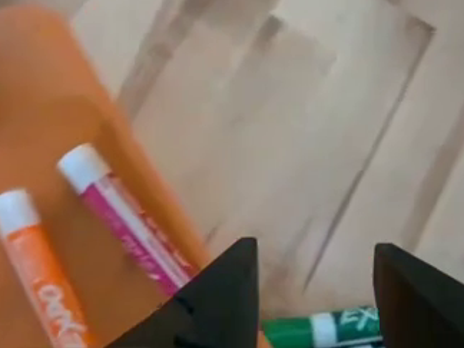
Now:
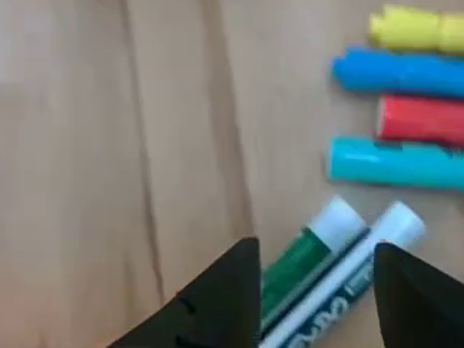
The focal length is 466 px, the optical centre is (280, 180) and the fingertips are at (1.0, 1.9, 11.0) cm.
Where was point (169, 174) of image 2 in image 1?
[377, 185]
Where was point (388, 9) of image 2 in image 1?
out of view
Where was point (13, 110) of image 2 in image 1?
[300, 59]
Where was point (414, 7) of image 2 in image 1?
out of view
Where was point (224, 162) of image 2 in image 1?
[418, 206]
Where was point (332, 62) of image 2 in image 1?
out of view
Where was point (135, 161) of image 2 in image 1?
[361, 158]
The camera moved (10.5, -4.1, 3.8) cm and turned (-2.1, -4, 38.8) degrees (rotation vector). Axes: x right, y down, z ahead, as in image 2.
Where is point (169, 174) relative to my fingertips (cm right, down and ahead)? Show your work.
Match in image 1: (377, 185)
Lens distortion: small
With the camera's turn undone = (377, 185) rotated by (2.1, 4, -38.8) degrees = (385, 95)
Disparity in x = 385 − 169 = 216 px
Pixels from centre = 385 − 280 = 105 px
Depth = (focal length × move right − pixels from centre × move ahead) ÷ disparity = (466 × 10.5 − 105 × 3.8) ÷ 216 = (4893 − 399) ÷ 216 = 4494 ÷ 216 = 20.8 cm
Right of the camera = (x − centre x) × depth ÷ focal length = (169 − 280) × 20.8 ÷ 466 = -5.0 cm
Down from the camera = (y − centre y) × depth ÷ focal length = (174 − 180) × 20.8 ÷ 466 = -0.3 cm
Offset = (right, down, depth) − fingertips = (-5.0, -0.3, 20.8) − (1.0, 1.9, 11.0) = (-6.0, -2.2, 9.8) cm
Between the fingers? no
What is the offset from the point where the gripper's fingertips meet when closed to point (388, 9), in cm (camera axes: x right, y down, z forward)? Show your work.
Match in image 1: out of view, so can't triangulate
Depth by eye ≈ 20.2 cm
Right of the camera = (x − centre x) × depth ÷ focal length = (388 − 280) × 20.2 ÷ 466 = 4.7 cm
Down from the camera = (y − centre y) × depth ÷ focal length = (9 − 180) × 20.2 ÷ 466 = -7.4 cm
Offset = (right, down, depth) − fingertips = (4.7, -7.4, 20.2) − (1.0, 1.9, 11.0) = (3.7, -9.3, 9.2) cm
Between the fingers? no
